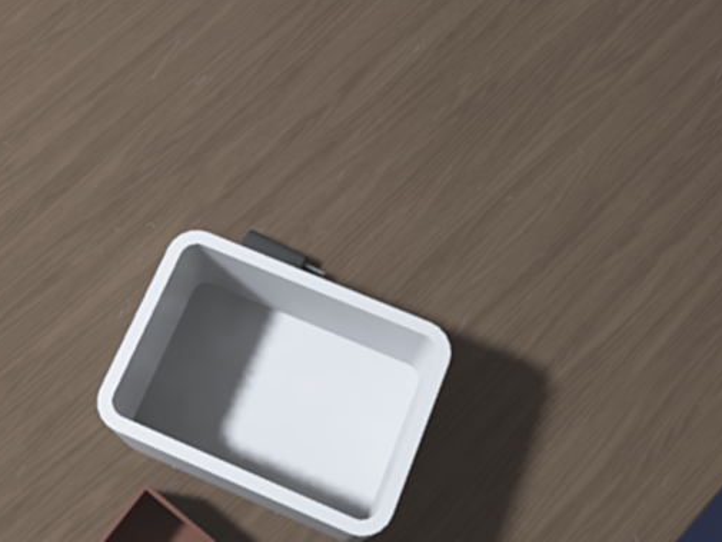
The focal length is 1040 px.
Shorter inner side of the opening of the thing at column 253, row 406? 113 mm
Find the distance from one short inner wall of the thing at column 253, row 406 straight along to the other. 165 mm
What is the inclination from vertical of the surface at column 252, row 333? 90 deg
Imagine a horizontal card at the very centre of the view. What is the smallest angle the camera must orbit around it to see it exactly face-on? 17 deg
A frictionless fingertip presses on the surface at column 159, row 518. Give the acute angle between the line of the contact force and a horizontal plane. 90 deg
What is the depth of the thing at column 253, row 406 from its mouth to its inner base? 88 mm
